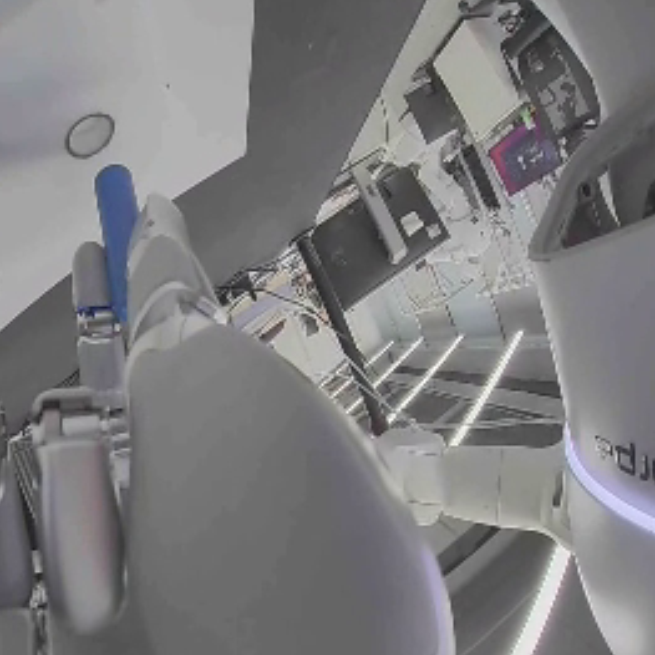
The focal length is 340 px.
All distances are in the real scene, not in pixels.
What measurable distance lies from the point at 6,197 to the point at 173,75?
3.37 inches

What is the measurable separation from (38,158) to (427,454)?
51.5cm

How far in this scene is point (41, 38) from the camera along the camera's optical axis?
62 mm

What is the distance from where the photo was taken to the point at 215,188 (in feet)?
0.827

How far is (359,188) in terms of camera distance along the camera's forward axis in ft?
4.307

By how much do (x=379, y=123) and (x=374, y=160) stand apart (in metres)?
0.186

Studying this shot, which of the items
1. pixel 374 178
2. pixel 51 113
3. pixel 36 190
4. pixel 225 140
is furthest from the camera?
pixel 374 178

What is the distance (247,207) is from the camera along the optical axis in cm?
34.0

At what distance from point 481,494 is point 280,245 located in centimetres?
45.0

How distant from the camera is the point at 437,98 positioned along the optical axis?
2198 millimetres

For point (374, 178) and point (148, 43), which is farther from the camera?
point (374, 178)

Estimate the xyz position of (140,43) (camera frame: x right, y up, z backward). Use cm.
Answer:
(-6.2, 8.7, -9.5)

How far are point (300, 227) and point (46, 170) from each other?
480mm

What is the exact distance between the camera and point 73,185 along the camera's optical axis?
0.409ft

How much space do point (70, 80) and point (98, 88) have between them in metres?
0.013

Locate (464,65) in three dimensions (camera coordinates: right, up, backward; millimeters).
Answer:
(886, 1212, -1782)

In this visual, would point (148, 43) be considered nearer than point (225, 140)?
Yes

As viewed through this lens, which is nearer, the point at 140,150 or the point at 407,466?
the point at 140,150

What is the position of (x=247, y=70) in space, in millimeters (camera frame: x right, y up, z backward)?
(-35, 110, -158)

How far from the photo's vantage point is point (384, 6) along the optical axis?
0.180 meters

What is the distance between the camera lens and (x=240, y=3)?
0.115m

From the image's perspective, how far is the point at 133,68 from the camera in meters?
0.102

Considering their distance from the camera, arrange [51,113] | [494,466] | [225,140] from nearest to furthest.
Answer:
[51,113]
[225,140]
[494,466]
